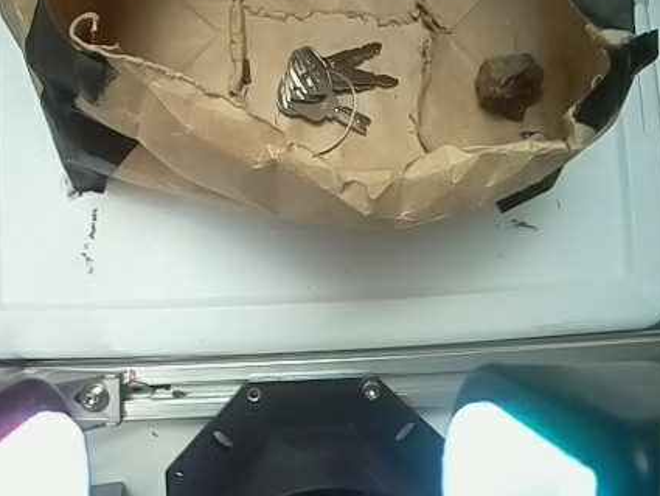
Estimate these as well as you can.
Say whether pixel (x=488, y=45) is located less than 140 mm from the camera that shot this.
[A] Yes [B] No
[B]
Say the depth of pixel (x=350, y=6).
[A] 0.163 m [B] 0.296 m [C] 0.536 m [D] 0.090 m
[B]
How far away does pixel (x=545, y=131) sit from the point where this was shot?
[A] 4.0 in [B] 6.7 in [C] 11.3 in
[C]
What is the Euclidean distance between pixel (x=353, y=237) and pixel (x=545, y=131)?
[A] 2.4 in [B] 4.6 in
[B]
